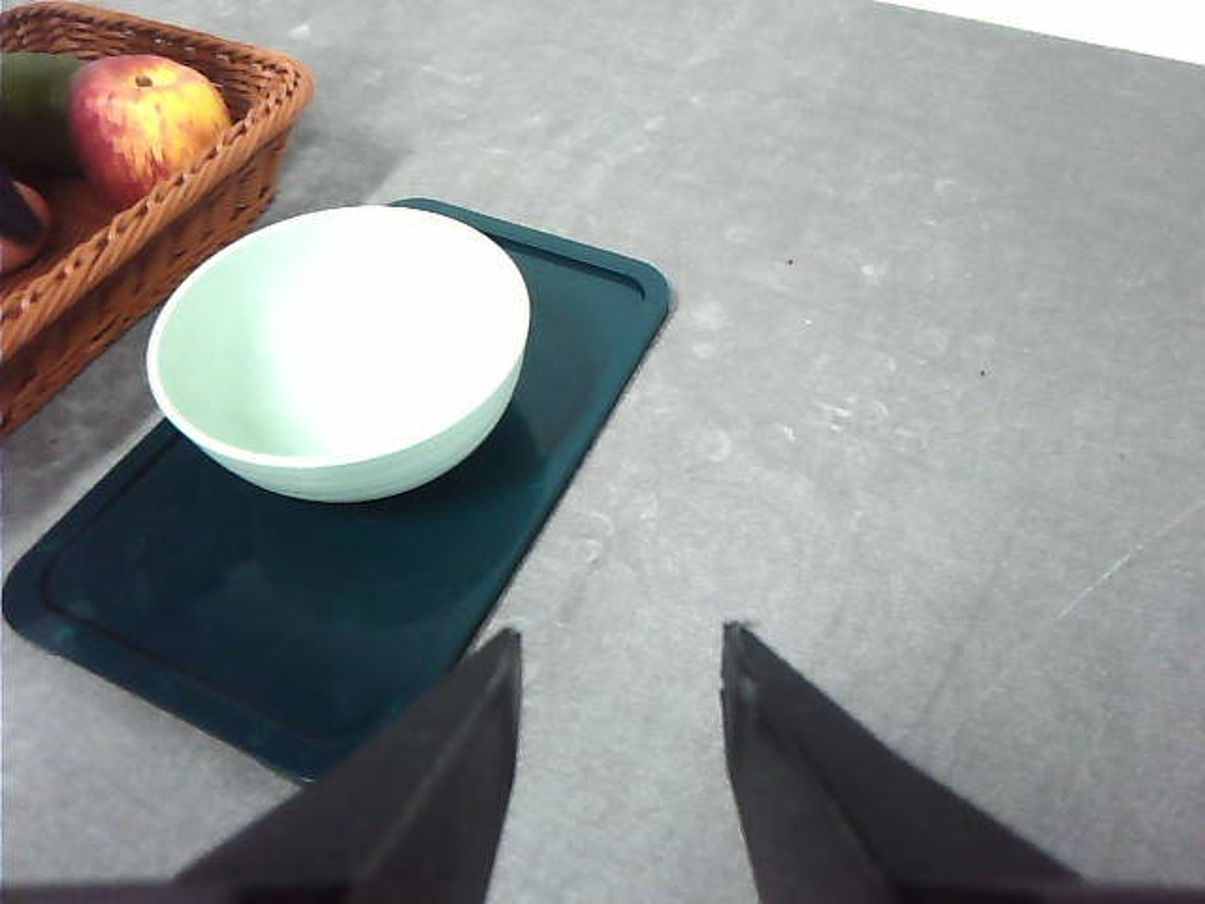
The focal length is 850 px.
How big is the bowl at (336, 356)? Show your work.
Real size: about 12.6 cm
Opposite edges: (147, 353), (522, 353)
Size in pixels = 522 - 147 = 375 px
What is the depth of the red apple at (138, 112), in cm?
37.5
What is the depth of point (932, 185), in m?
0.463
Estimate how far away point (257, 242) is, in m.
0.335
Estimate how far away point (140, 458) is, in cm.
34.3
